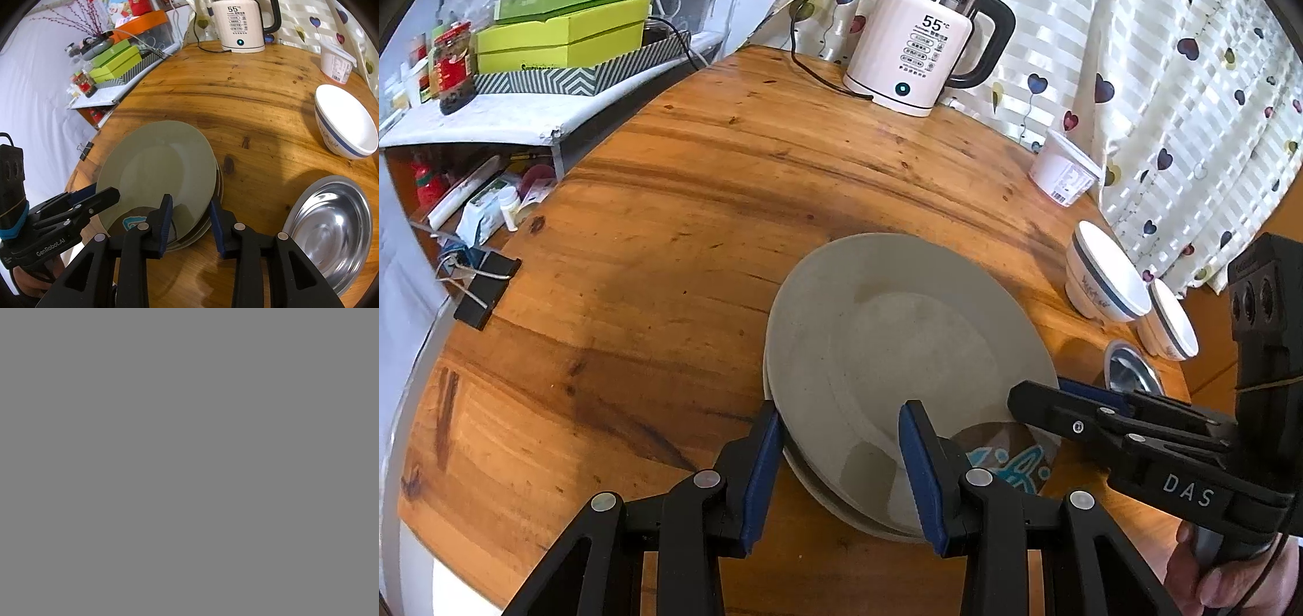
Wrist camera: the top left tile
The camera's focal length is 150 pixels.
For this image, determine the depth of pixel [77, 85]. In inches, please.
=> 18.3
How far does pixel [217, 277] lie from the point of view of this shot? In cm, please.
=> 11.1
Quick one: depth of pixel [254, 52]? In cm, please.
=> 30.6
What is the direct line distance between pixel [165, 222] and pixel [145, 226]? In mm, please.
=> 16
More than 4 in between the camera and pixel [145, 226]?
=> No.
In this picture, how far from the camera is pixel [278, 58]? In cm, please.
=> 26.8
